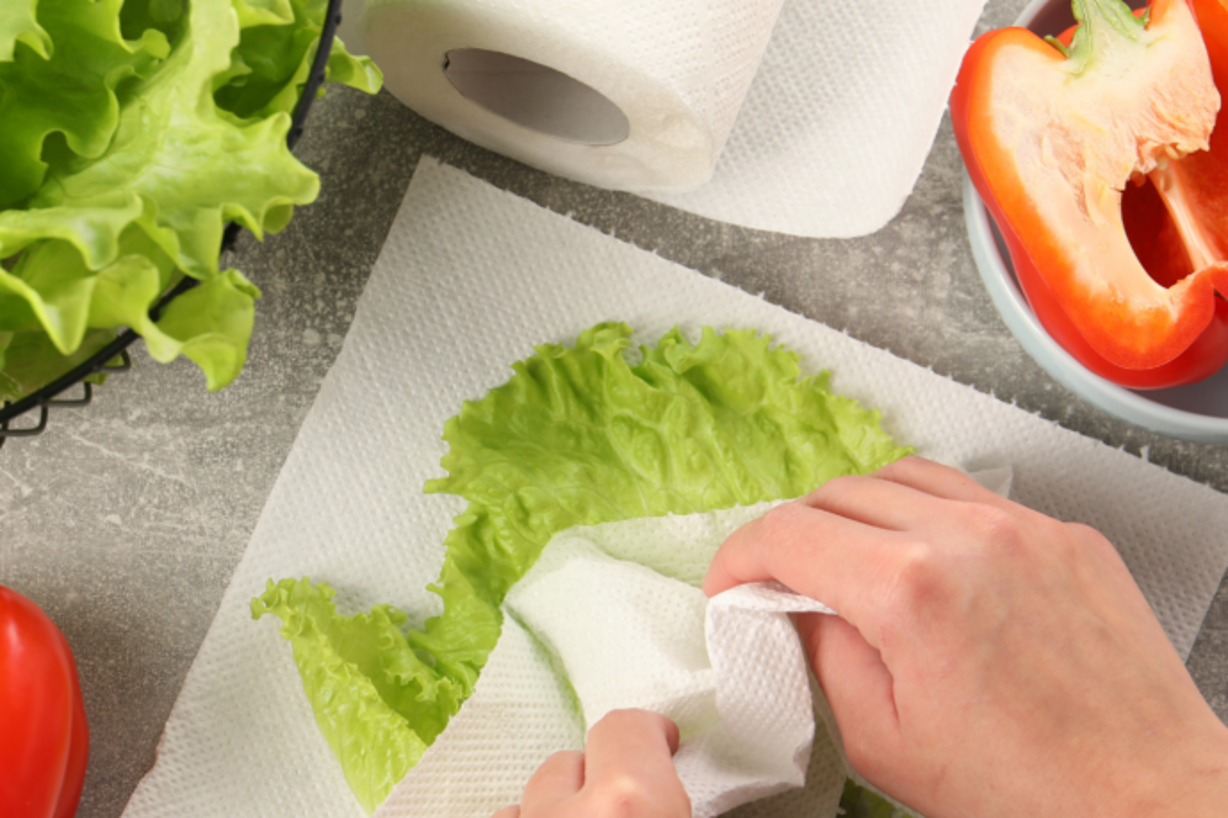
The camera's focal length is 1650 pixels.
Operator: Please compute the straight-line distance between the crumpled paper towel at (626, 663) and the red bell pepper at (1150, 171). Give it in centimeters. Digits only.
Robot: 16.1
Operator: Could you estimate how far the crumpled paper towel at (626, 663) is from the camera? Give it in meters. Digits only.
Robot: 0.366
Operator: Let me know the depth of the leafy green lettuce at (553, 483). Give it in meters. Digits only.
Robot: 0.412
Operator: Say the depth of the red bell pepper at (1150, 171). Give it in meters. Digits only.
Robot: 0.368
